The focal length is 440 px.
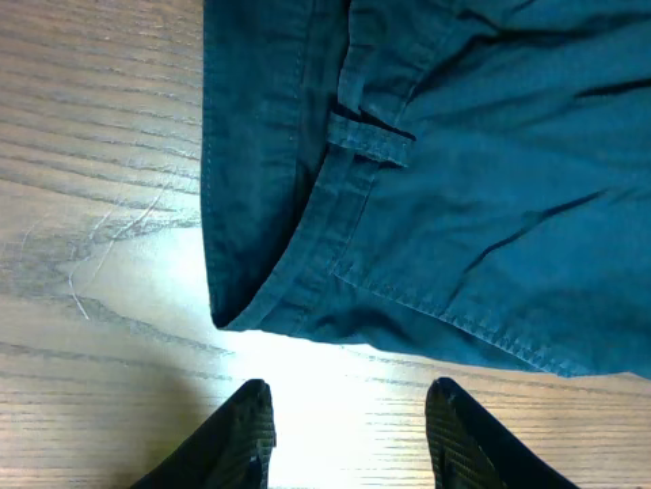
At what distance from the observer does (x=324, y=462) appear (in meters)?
0.261

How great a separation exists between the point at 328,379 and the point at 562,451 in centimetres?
17.5

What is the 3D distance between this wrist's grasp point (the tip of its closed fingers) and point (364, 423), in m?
0.173

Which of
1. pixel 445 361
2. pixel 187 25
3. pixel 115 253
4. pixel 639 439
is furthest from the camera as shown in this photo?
pixel 639 439

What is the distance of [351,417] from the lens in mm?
250

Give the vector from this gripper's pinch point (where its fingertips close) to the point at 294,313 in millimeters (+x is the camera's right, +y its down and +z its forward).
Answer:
(-18, -3, 104)

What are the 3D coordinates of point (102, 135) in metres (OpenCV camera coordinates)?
(-0.088, -0.043, 0.180)

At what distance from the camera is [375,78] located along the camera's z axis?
177 millimetres

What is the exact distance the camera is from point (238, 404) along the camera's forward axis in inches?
3.14

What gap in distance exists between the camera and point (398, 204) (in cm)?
19.6

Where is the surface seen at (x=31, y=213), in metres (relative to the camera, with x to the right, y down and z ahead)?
(-0.121, -0.013, 0.188)

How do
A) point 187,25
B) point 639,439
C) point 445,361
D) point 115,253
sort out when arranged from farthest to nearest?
point 639,439 → point 445,361 → point 115,253 → point 187,25

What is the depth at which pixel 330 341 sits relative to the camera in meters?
0.207

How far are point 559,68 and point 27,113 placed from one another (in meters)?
0.216

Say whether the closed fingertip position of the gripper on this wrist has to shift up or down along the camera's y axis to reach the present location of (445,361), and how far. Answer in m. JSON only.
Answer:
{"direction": "down", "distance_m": 0.032}

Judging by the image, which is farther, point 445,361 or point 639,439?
point 639,439

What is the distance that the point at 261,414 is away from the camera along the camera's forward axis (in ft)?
0.298

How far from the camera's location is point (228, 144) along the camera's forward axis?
0.184 m

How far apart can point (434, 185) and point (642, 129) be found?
4.08 inches

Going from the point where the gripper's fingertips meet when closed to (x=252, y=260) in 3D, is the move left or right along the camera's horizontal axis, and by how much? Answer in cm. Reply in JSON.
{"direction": "left", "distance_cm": 3.7}

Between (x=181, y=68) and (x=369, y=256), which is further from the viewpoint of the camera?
(x=369, y=256)

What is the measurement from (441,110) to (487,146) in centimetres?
2.6

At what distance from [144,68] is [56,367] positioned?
146 mm

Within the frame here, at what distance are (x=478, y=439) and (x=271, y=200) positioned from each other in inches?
5.61

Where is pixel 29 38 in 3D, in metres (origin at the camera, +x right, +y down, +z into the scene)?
(-0.107, -0.074, 0.165)

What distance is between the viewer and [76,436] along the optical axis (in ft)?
0.763

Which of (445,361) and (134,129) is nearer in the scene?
(134,129)
